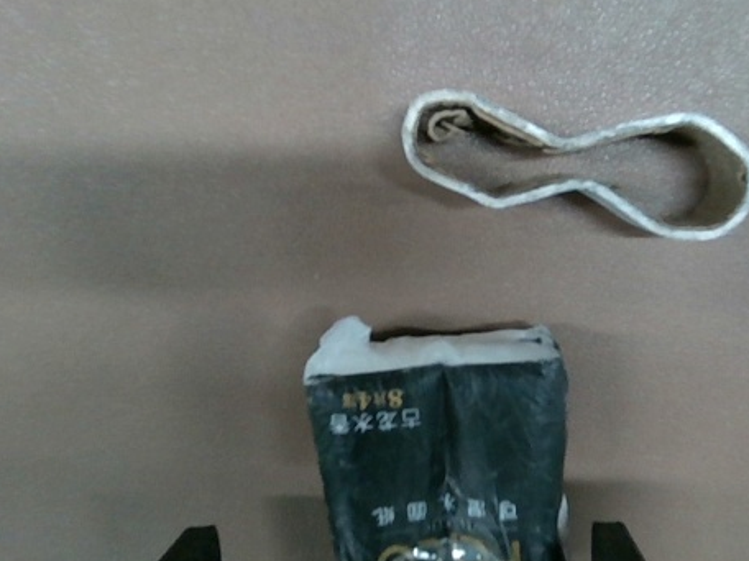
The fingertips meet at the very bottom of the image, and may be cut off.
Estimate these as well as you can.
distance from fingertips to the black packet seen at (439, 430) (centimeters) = 5.3
